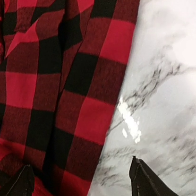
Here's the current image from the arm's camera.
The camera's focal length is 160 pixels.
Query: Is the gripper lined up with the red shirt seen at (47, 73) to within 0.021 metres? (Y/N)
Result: N
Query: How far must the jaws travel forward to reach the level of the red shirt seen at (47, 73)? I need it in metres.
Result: 0.095
